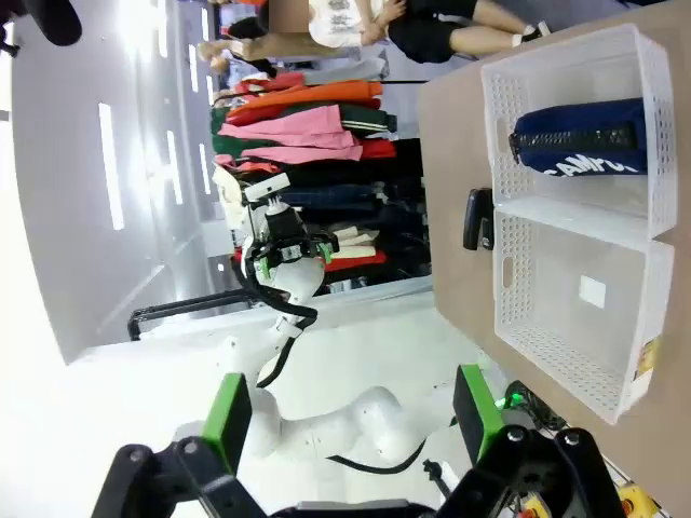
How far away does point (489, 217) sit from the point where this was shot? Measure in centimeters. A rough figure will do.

69 cm

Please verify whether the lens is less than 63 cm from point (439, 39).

no

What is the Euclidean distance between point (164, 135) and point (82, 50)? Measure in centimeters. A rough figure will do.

202 cm

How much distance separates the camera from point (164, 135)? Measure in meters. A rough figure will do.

4.17 m

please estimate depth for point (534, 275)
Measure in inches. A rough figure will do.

23 in

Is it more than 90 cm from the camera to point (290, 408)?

yes

